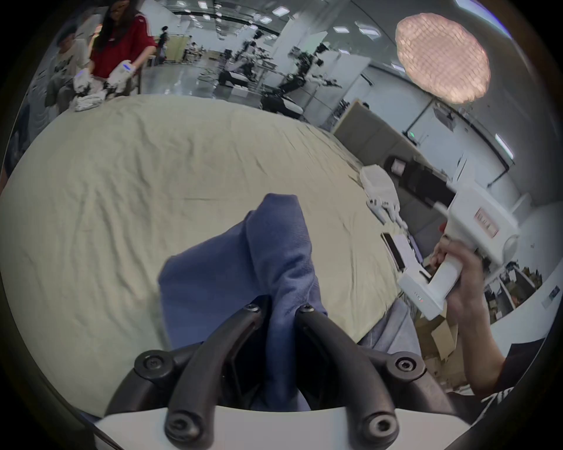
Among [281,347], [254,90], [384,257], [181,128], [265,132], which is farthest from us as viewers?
[254,90]

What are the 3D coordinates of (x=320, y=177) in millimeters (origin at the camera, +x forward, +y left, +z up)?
(592, -145, 177)

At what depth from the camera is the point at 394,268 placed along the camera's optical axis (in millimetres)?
482

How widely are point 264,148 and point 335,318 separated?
54.8 cm

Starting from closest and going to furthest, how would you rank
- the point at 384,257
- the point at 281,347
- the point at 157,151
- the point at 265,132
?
the point at 281,347, the point at 157,151, the point at 384,257, the point at 265,132

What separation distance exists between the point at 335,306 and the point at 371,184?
676mm

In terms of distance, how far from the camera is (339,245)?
0.412 m

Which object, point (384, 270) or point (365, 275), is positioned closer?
point (365, 275)

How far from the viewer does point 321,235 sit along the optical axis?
402 millimetres

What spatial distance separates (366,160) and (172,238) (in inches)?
44.48

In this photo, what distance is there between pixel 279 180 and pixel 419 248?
847mm

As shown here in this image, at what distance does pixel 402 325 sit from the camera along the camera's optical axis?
318mm

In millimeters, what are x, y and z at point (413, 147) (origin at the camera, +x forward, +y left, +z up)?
(685, -756, 448)

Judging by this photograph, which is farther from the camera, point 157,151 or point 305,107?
point 305,107

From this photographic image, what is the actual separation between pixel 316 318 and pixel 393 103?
822.1cm

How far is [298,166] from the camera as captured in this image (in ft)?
1.855

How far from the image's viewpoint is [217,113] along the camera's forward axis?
1.884 ft

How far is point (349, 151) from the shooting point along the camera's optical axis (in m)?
1.057

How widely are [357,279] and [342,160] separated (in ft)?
2.343

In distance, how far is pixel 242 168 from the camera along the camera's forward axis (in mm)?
417

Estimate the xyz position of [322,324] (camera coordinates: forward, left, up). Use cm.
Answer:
(7.0, -2.0, -4.8)

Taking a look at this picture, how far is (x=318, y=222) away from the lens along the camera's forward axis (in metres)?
0.429

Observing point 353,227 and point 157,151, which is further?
point 353,227
